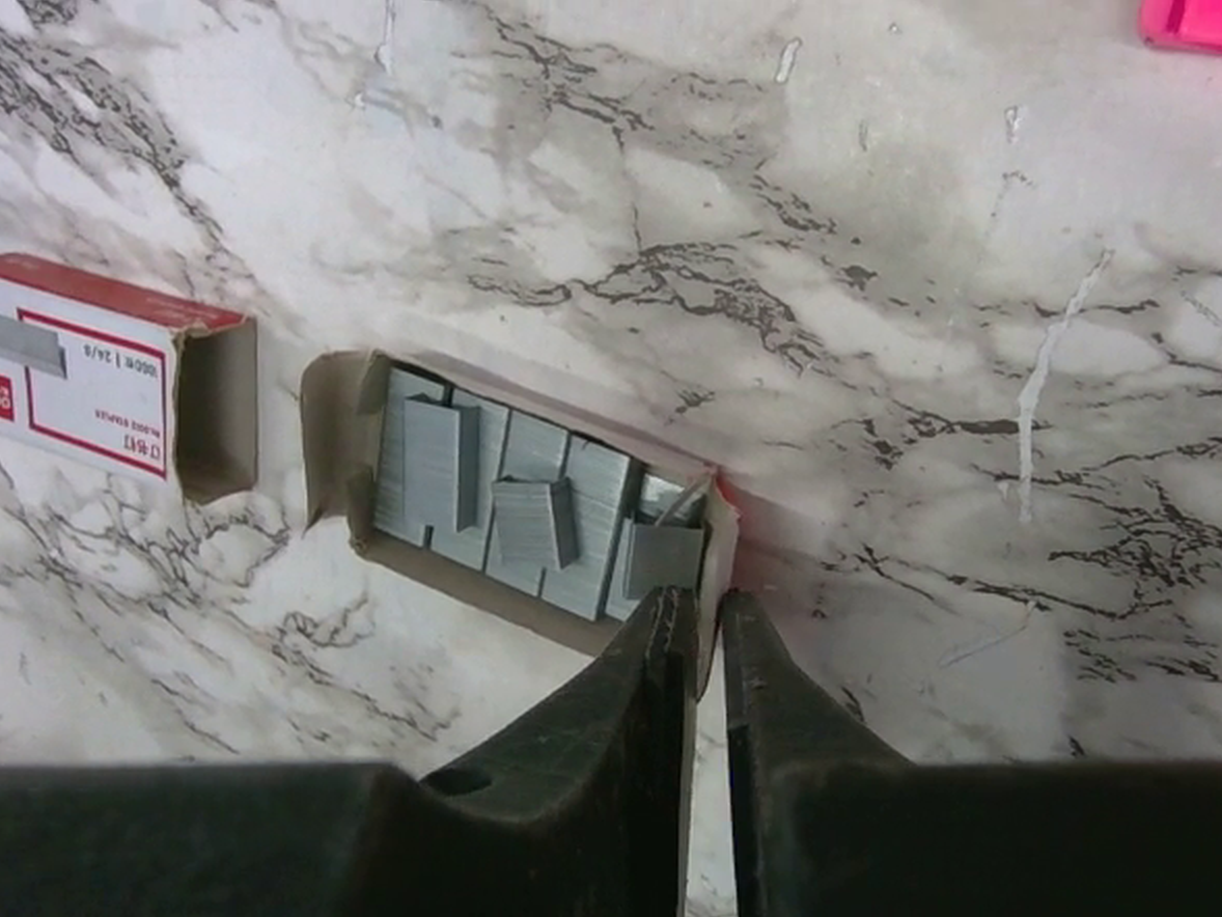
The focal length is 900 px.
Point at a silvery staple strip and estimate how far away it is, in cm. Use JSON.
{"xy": [21, 343], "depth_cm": 18.9}
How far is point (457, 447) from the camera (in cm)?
16.3
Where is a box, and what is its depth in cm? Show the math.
Pixel: (102, 370)
Endpoints: (77, 457), (125, 283)
Size in pixels = √((125 - 77)² + (457 - 283)²) = 180 px
Real size ≈ 3.9 cm
Distance from the camera = focal length × real size / size in pixels = 900 × 3.9 / 180 = 19.5 cm
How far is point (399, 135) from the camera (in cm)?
16.3
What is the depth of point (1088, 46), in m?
0.124
